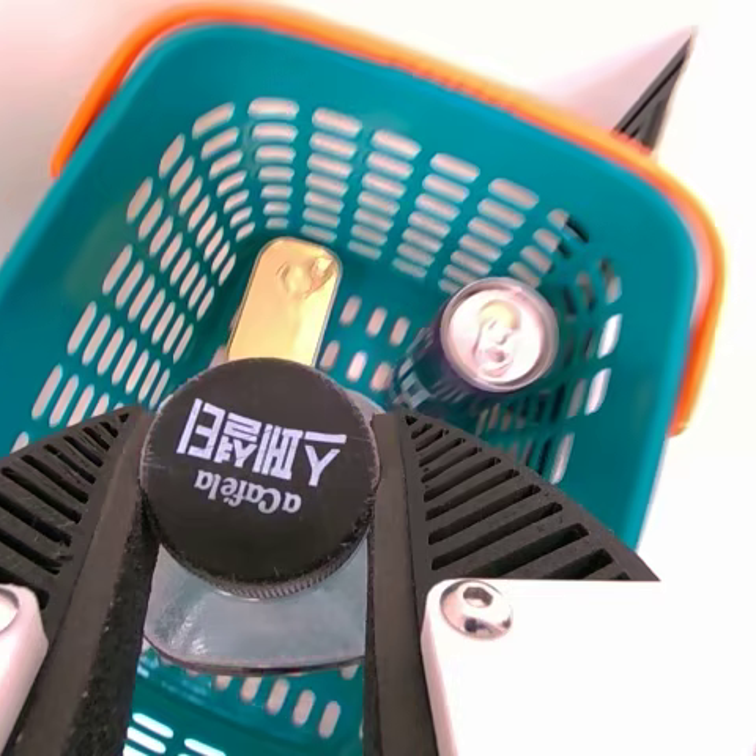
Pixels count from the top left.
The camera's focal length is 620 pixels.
A ruler laid along the can at (489,345) would read about 81mm.
The real-world width of the can at (489,345) is close to 51mm.
Measured from the camera, the can at (489,345) is 288mm away.
